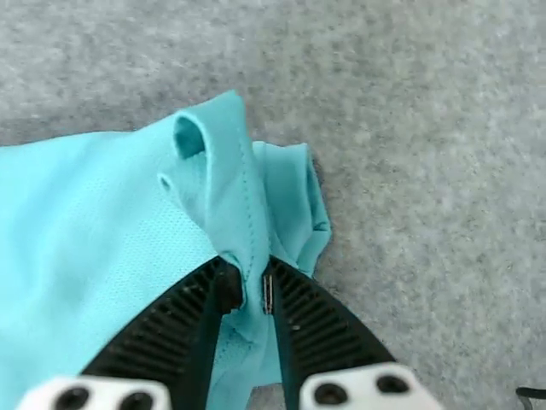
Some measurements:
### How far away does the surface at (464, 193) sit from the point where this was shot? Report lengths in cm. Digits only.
22.7

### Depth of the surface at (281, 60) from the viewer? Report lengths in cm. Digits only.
20.4

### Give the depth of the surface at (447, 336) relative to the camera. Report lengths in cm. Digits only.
23.3

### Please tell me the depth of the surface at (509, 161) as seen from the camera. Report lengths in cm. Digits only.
22.9

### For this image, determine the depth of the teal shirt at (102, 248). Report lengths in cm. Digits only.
15.2

